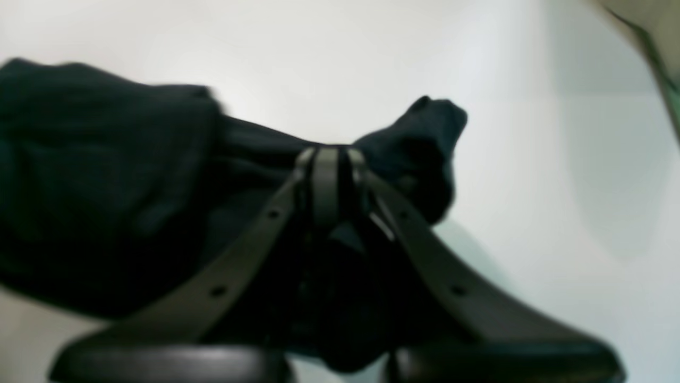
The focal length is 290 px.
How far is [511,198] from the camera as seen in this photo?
0.762ft

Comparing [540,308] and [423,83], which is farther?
[423,83]

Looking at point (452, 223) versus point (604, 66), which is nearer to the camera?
point (452, 223)

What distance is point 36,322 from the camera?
16.2 cm

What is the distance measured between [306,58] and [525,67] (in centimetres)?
22.0

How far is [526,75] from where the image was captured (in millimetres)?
289

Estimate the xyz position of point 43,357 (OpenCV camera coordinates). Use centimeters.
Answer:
(-16.7, 9.3, 16.0)

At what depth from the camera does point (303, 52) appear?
276 millimetres

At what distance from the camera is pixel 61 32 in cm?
25.9

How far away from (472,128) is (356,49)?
13.4 centimetres

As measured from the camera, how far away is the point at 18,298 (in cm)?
16.3

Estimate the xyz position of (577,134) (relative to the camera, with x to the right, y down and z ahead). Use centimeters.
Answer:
(21.7, -5.2, 26.4)

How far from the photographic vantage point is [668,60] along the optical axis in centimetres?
32.3

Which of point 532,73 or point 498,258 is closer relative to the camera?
point 498,258

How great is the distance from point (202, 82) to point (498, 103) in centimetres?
26.8

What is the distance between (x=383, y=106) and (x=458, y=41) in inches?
4.85

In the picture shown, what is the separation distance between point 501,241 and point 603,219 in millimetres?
94

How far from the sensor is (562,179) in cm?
24.3

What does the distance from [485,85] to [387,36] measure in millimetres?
108

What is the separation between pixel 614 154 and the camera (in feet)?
0.85

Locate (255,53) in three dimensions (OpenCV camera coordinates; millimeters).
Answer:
(-79, -128, 271)
